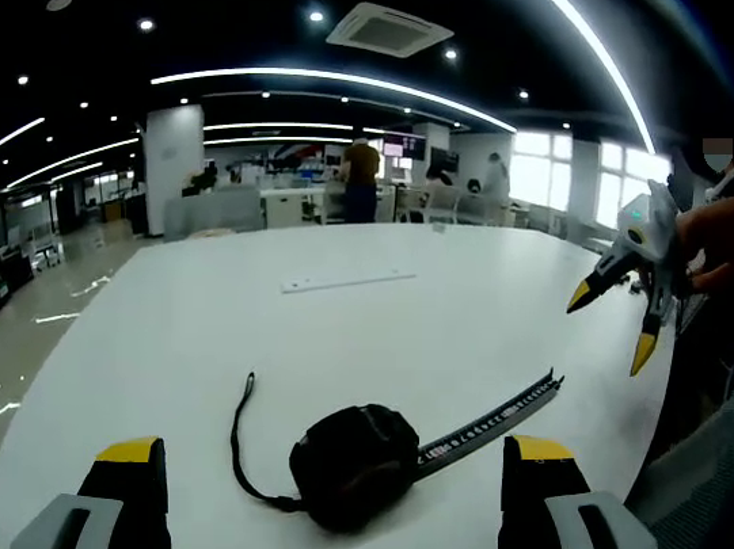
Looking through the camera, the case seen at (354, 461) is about 5.2 in away.
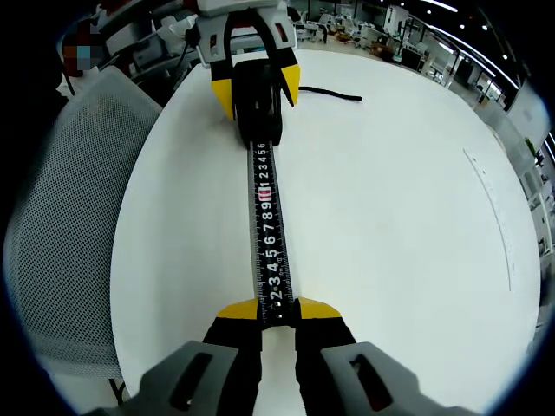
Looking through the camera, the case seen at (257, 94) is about 5.5 in away.
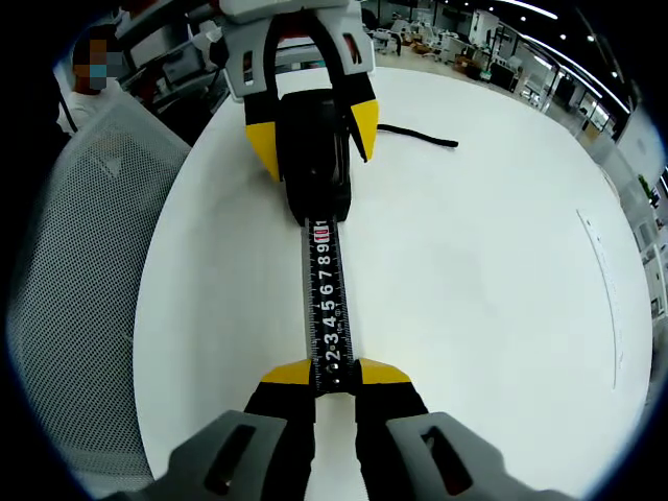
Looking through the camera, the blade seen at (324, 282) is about 5.3 in away.
